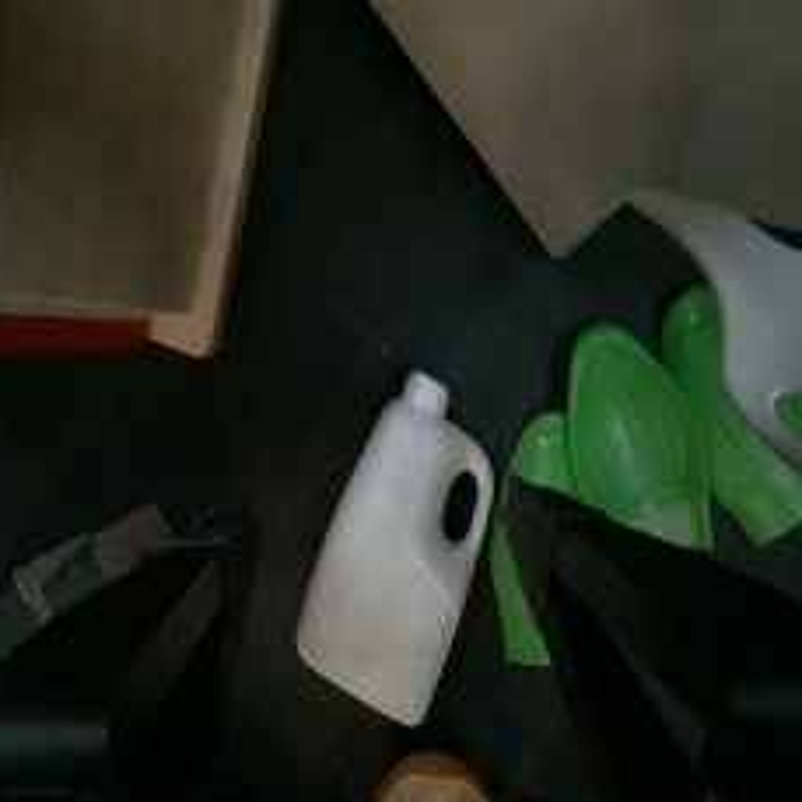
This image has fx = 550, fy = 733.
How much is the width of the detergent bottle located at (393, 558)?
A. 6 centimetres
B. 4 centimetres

B

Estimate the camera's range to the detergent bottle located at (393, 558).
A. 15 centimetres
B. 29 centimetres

A

